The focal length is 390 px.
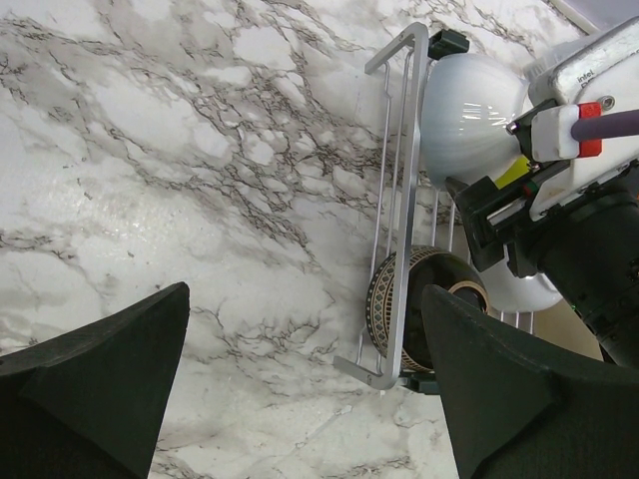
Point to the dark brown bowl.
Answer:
(440, 280)

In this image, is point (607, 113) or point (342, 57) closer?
point (607, 113)

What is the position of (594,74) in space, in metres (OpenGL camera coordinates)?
(0.100, 0.063, -0.143)

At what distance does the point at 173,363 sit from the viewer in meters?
0.13

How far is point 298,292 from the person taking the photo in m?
0.36

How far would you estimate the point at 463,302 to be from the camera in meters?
0.12

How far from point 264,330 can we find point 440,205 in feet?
0.77

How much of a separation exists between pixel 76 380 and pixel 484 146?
0.30m

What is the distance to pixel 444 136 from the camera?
0.30m

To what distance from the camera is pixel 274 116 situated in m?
0.36

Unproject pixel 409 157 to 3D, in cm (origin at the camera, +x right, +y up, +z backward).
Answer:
(6.8, 6.8, -30.6)

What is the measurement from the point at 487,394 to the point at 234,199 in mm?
288

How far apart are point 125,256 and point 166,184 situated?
6.7 centimetres

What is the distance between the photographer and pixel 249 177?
1.146 ft

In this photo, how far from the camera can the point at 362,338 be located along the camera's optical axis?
0.39 m

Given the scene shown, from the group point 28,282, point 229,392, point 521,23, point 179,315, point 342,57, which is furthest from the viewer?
point 521,23

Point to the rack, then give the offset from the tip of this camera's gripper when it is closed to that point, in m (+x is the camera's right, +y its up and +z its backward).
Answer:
(404,180), offset (0.071, 0.069, -0.159)

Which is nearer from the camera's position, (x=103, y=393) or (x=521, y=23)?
(x=103, y=393)

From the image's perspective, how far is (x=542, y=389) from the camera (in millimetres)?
69
